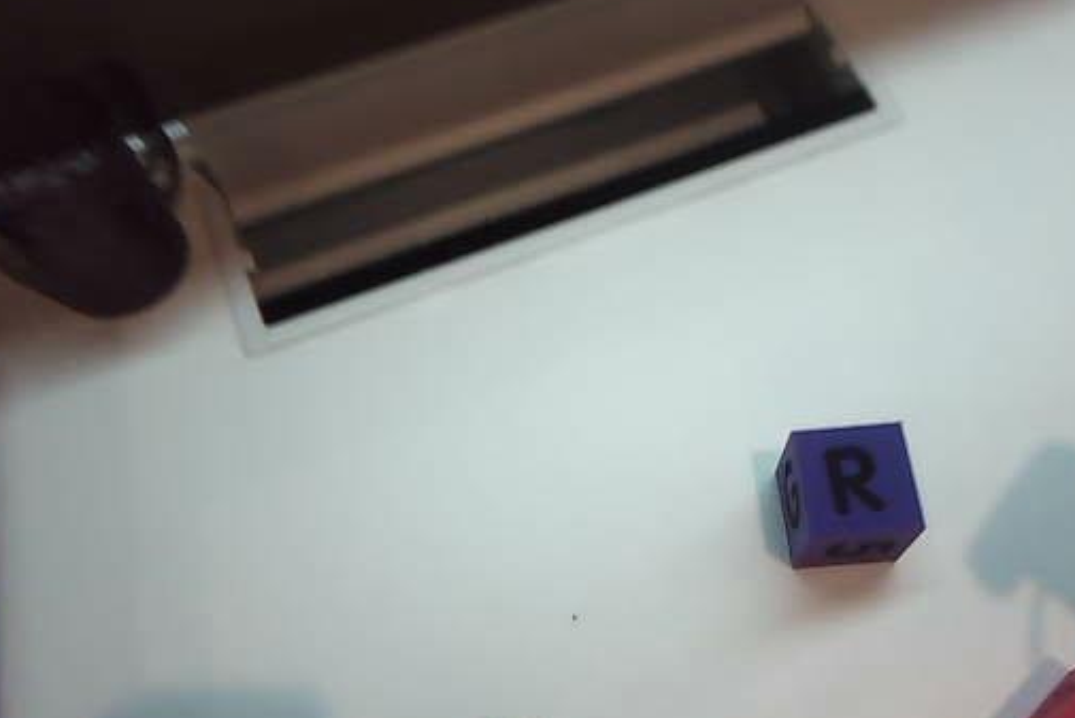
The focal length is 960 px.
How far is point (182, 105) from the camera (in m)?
0.522
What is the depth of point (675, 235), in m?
0.540
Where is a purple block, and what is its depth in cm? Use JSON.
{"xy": [846, 480], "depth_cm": 42.5}
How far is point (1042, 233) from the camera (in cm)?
53.6
